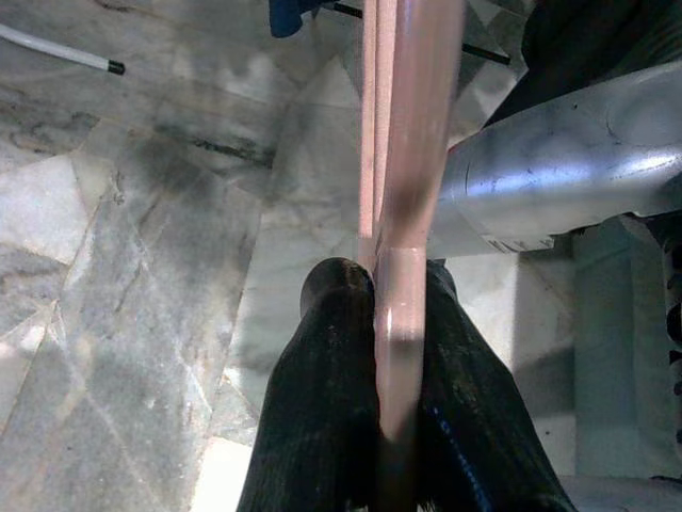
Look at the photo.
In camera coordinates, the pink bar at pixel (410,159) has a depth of 6 cm.
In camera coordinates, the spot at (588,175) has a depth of 25 cm.
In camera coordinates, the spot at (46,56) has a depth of 93 cm.
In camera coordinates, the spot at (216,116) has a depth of 95 cm.
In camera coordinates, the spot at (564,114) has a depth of 27 cm.
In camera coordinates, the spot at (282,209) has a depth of 90 cm.
